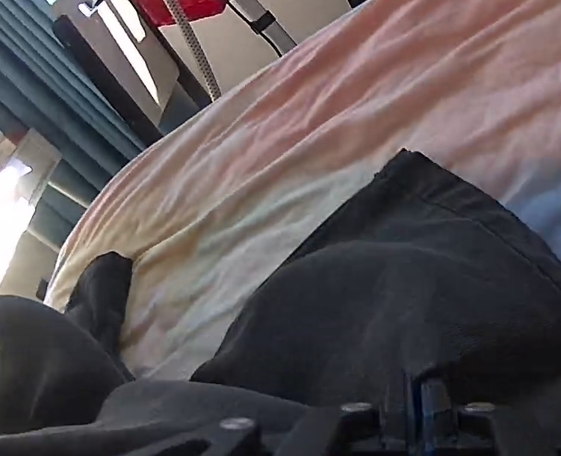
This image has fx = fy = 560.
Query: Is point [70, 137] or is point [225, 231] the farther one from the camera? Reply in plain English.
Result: Seen from the camera, of point [70, 137] and point [225, 231] the further one is point [70, 137].
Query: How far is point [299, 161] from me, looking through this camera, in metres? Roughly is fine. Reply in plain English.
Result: The camera is separated from point [299, 161] by 0.48 meters.
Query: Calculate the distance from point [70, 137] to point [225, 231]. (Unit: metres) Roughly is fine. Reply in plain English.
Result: Going straight from point [70, 137] to point [225, 231] covers 1.64 meters.
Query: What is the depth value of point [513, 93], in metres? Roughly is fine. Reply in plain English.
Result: Seen from the camera, point [513, 93] lies at a depth of 0.36 meters.
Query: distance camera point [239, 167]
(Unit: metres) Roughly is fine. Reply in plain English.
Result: The range from the camera to point [239, 167] is 0.54 meters.
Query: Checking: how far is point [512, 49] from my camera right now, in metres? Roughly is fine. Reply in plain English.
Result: Seen from the camera, point [512, 49] lies at a depth of 0.38 meters.
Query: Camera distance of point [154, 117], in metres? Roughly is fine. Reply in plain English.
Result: The camera sees point [154, 117] at a depth of 1.15 meters.
